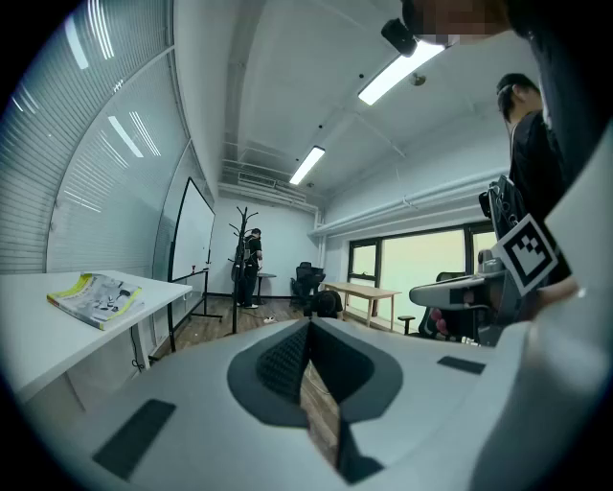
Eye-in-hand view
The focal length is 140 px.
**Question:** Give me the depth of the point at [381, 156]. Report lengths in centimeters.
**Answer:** 231.0 cm

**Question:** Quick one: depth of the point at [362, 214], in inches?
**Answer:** 89.2 in

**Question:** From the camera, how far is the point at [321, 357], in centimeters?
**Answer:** 8.7 cm

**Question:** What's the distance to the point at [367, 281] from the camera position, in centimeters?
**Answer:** 288.4 cm

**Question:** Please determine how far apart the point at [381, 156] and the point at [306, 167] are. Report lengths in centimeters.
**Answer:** 145.9 cm

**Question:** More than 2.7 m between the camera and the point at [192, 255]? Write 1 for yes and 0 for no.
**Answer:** 0

